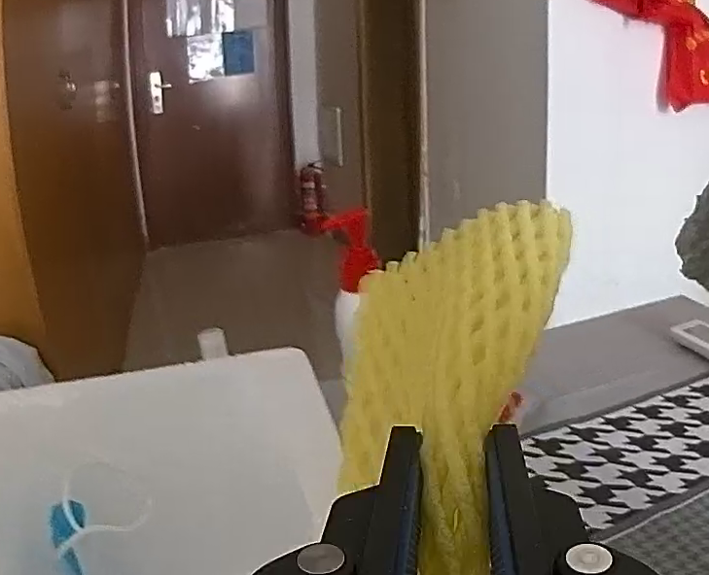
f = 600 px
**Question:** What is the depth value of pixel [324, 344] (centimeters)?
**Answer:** 236 cm

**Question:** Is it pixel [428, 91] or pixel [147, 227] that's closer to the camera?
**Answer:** Pixel [428, 91]

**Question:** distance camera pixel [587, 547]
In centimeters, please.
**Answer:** 8 cm

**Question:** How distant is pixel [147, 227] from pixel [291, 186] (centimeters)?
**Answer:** 99 cm

